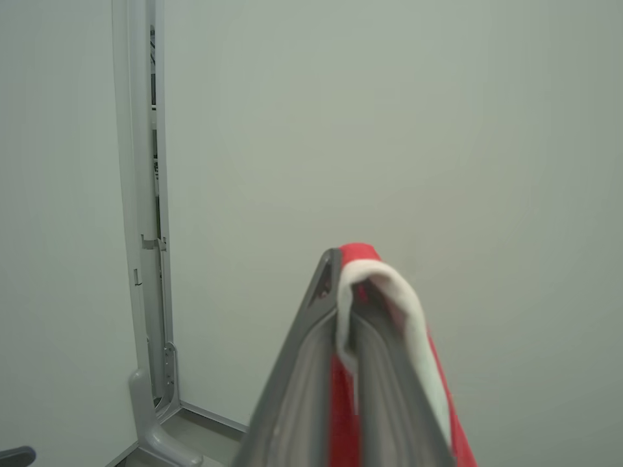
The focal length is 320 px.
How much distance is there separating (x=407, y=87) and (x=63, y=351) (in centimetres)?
70.2

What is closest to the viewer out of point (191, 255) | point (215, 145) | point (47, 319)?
point (47, 319)

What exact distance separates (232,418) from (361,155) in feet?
2.220

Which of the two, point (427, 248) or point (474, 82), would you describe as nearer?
point (474, 82)

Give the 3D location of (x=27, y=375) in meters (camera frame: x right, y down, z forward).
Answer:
(-0.436, 0.218, 0.496)

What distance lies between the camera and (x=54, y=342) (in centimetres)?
52.7

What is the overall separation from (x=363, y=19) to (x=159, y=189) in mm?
525

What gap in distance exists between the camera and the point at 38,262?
494mm

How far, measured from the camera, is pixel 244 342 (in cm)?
71.1

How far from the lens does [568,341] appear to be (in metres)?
0.459

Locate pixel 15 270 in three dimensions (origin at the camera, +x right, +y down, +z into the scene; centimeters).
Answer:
(-42.5, 5.4, 46.8)

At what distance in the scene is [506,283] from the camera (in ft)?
1.587

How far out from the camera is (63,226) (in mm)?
520

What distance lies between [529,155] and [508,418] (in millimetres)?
437

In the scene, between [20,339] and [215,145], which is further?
[215,145]

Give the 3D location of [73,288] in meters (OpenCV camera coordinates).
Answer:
(-0.396, 0.091, 0.544)

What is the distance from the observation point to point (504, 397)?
1.670 feet

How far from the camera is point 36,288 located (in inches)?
19.52

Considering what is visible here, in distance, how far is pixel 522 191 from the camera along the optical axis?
0.452m

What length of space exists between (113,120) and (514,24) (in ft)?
2.112

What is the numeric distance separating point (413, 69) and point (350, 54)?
0.336 ft

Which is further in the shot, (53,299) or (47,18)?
(53,299)

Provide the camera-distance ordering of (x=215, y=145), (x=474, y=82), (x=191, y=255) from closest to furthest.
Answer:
(x=474, y=82) → (x=215, y=145) → (x=191, y=255)
